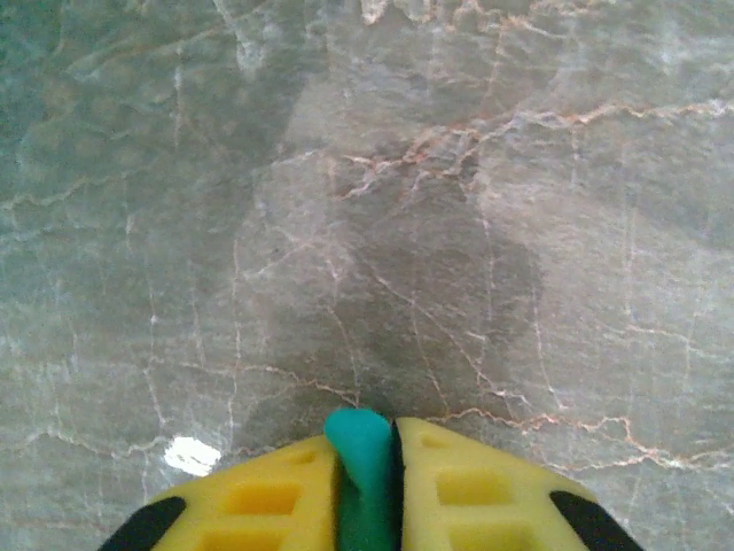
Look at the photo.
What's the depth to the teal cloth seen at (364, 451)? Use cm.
7.7
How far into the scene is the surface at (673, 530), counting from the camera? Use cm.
9.3
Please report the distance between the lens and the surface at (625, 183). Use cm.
8.4
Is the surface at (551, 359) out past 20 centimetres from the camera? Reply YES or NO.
NO.
